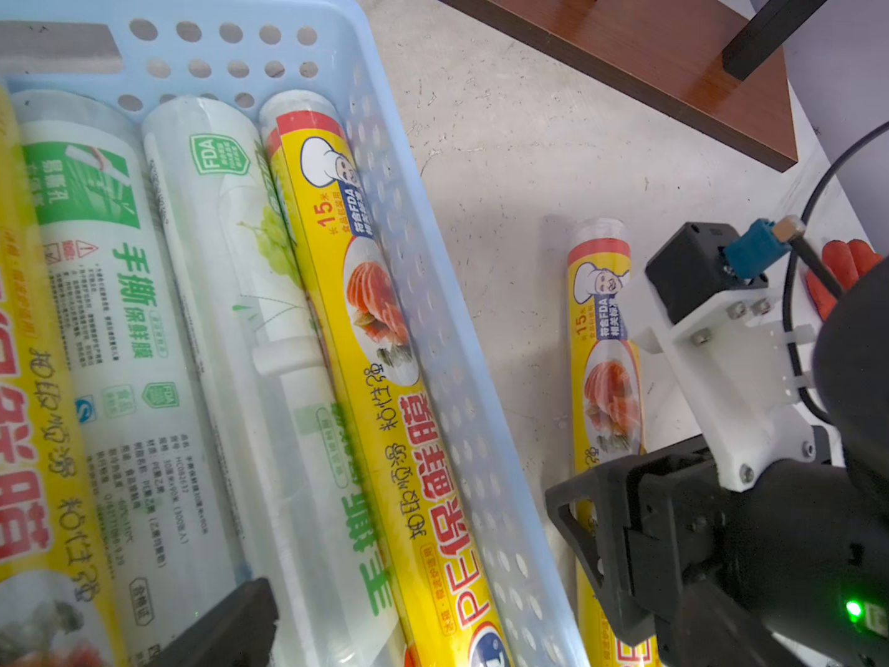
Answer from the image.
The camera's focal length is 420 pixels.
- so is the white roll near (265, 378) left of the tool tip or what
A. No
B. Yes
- B. Yes
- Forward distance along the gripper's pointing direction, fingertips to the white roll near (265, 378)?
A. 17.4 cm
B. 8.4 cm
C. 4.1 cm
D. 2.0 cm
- B. 8.4 cm
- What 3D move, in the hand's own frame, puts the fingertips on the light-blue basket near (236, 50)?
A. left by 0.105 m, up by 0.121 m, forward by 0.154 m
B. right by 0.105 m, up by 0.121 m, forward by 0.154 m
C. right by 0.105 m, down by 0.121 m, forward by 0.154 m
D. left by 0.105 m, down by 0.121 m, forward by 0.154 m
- A. left by 0.105 m, up by 0.121 m, forward by 0.154 m
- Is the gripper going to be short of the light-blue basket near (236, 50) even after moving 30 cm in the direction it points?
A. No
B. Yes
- A. No
